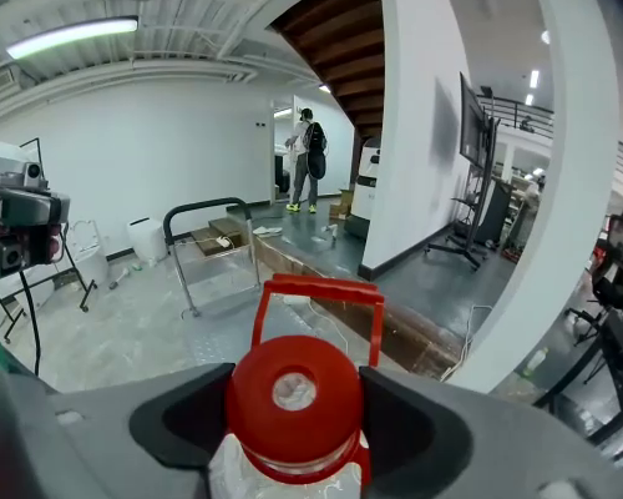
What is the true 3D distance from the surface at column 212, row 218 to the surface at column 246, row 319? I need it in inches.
I'd say 101.8in.
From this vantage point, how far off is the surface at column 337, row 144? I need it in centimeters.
The camera is 418.2cm from the surface at column 337, row 144.
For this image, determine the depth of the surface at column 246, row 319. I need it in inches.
Roughly 40.6in from the viewpoint.
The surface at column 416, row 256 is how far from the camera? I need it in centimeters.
Maybe 177.1cm.
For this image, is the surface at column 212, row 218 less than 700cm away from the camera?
Yes.
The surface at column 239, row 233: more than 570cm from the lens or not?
No.
